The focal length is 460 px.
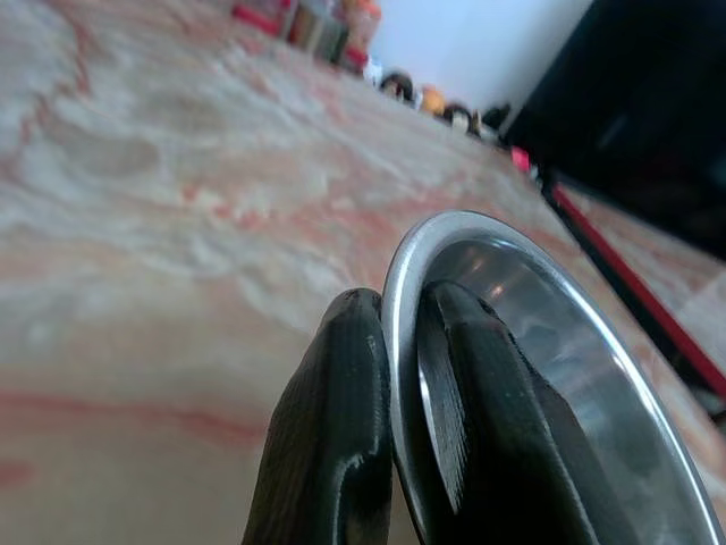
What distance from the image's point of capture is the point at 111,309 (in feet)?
0.603

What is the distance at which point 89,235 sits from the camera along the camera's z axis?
0.687 feet

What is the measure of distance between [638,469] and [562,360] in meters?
0.040

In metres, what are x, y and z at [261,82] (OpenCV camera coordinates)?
(-0.116, -0.207, 0.497)

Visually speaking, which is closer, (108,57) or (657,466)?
(657,466)

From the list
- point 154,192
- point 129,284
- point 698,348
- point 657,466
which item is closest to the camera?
point 657,466

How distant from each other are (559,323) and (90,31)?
44.8cm

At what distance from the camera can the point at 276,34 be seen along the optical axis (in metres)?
1.015

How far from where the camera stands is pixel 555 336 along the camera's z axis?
164 millimetres

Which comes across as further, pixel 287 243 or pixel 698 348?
pixel 698 348

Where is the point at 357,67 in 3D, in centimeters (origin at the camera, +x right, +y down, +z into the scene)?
(-2.7, -52.5, 116.9)

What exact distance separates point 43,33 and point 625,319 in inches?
21.93

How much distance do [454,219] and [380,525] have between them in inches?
3.35

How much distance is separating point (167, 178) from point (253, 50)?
0.389 metres

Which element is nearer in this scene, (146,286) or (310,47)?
(146,286)

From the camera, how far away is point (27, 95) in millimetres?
275

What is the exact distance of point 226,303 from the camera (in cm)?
21.6

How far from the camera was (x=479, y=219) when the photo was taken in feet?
0.450

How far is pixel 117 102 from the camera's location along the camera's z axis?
31.8 centimetres

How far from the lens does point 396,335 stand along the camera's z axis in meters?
0.082

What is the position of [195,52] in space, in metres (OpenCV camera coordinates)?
(-0.181, -0.231, 0.477)

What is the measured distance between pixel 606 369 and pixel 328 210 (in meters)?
0.222

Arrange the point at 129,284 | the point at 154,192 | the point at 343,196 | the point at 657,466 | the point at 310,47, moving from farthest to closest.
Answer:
1. the point at 310,47
2. the point at 343,196
3. the point at 154,192
4. the point at 129,284
5. the point at 657,466
